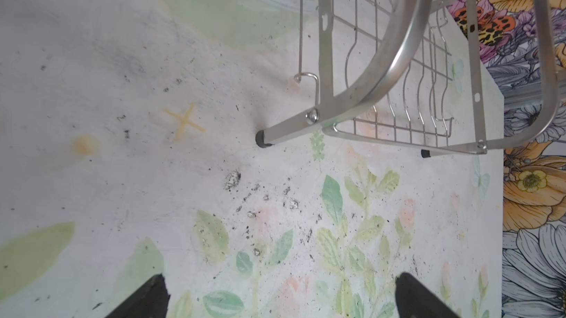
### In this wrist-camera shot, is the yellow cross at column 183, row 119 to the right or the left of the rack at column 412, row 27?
left

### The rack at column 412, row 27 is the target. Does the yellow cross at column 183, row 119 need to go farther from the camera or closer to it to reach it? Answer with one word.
closer

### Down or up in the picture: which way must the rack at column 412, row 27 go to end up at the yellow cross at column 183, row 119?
down

